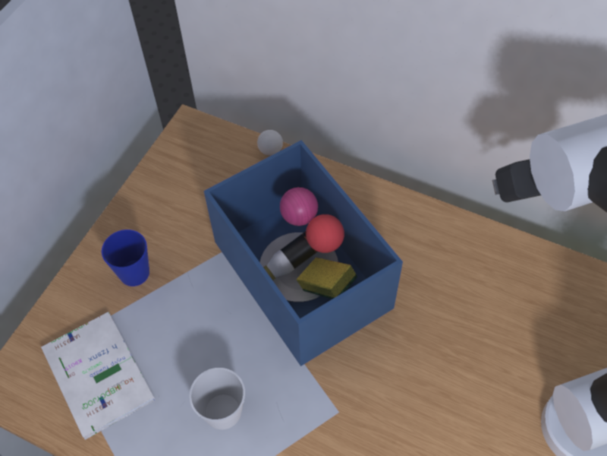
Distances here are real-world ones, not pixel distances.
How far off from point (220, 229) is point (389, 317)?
13.34 inches

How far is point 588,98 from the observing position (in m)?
1.200

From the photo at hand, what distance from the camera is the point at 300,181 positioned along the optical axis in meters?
1.446

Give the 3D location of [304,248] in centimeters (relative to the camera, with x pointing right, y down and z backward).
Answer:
(0.2, 3.6, -135.2)

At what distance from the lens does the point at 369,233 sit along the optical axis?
49.92 inches

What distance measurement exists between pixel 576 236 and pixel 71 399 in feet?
3.225

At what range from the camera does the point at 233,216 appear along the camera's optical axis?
4.600 feet

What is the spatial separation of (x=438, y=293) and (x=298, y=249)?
0.878 ft

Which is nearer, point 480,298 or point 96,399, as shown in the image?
point 96,399

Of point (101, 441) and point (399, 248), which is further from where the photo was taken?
point (399, 248)

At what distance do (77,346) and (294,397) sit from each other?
1.269ft

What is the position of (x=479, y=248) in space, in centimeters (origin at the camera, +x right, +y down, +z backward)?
(33.0, 3.9, -142.8)

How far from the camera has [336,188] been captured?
4.272 feet

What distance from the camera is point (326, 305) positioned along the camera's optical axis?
118.1 centimetres

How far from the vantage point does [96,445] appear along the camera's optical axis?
1241 millimetres

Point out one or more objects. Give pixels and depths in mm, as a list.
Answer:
- sponge (326, 278): 1318 mm

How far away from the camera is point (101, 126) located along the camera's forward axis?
5.002 ft
